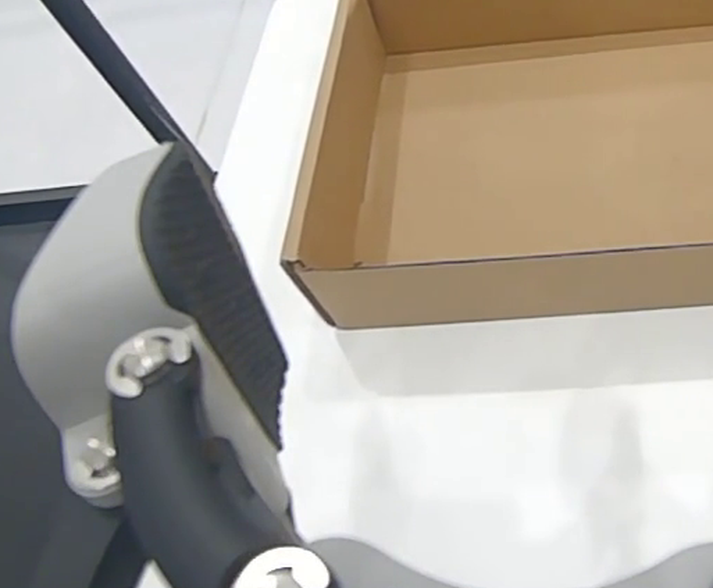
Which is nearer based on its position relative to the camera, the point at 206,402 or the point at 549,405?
the point at 206,402

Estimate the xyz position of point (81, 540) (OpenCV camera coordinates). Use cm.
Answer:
(-3.4, 3.0, 9.7)

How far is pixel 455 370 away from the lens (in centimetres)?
33.0

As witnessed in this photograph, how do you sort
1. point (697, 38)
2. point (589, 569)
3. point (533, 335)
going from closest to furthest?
point (589, 569) → point (533, 335) → point (697, 38)

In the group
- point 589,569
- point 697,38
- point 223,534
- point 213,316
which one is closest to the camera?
point 223,534

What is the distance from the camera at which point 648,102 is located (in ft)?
1.212

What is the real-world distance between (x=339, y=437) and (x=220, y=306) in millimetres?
234

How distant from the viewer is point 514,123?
0.388 metres

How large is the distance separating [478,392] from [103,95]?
1248 mm

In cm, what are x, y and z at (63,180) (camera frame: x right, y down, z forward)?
(-51.3, -20.4, 126.3)

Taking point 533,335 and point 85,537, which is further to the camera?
point 533,335

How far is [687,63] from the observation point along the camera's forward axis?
37.5 cm

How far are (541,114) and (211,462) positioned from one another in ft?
1.142

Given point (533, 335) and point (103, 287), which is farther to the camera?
point (533, 335)

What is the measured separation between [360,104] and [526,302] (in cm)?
16.2

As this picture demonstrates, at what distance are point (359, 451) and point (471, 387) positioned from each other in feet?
0.193

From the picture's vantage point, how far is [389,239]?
37.6 cm

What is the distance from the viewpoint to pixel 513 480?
30.1 cm

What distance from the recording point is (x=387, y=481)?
318mm

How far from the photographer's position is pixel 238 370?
10.6cm

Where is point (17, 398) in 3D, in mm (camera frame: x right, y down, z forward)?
(-281, 84, 637)

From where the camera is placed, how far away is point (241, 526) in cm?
8.1

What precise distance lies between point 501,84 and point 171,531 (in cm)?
37.5
